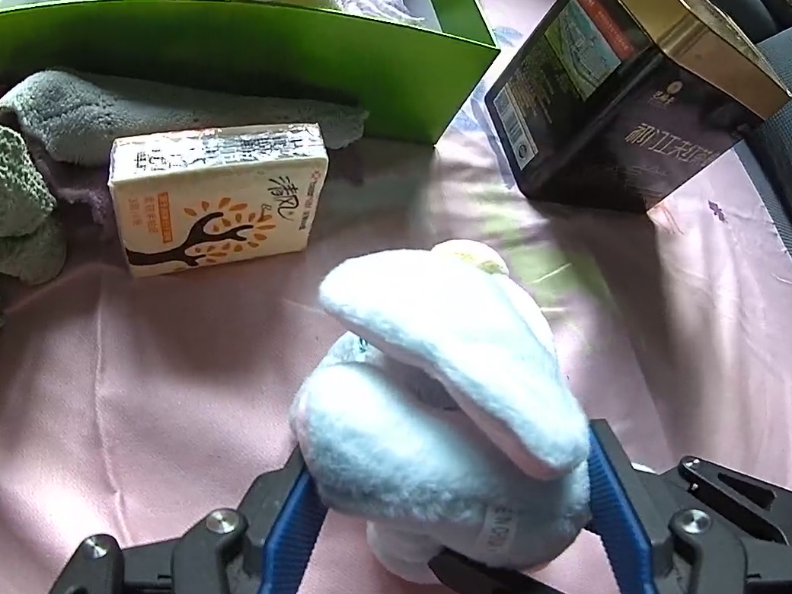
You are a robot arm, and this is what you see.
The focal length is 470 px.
- Which is horizontally closer to the left edge of the image, the light blue plush toy or the tissue packet near x=235, y=193?
- the tissue packet
- Sweeping your eyes across this photo in one direction, from which side, left or right, should you start so that the tissue packet near x=235, y=193 is seen before the light blue plush toy?
- left
- A caption banner slides in from one edge of the photo. From which edge, bottom or top, must it come to cover the tissue packet near x=235, y=193 before the light blue plush toy?
- top
